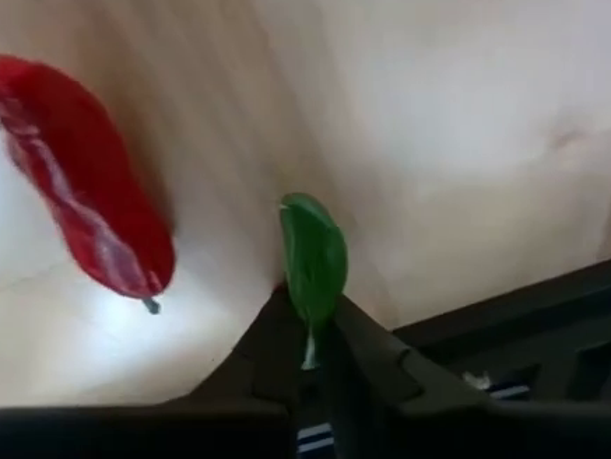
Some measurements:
A string stretched from the red chilli located at (77, 175) to the small green chilli located at (311, 265) would measure 4.3 centimeters.
The length of the red chilli located at (77, 175) is about 4.1 centimeters.
Between the red chilli located at (77, 175) and the small green chilli located at (311, 265), the nearer to the camera turns out to be the red chilli.
For the red chilli located at (77, 175), the width is 1.3 centimeters.
